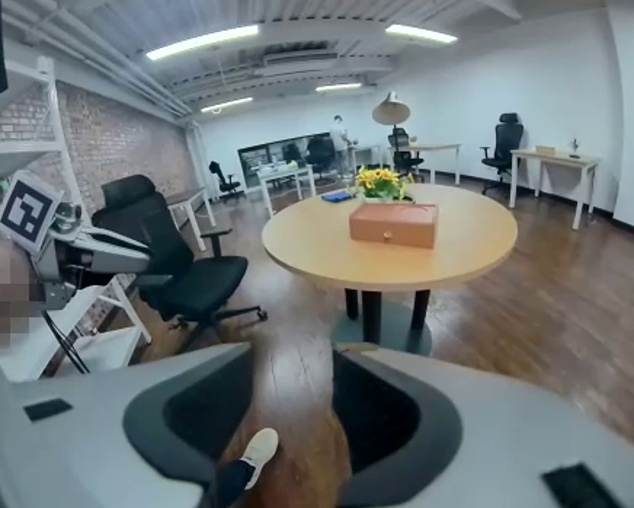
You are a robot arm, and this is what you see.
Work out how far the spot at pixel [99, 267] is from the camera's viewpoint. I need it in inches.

8in, roughly.

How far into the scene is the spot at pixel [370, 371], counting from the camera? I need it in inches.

I'd estimate 3in.

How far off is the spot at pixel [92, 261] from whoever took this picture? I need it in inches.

The camera is 7in from the spot at pixel [92, 261].

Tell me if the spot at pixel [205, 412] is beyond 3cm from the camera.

Yes.

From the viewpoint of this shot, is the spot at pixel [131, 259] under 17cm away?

No.

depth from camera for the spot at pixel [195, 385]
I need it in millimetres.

It's roughly 60mm from the lens.

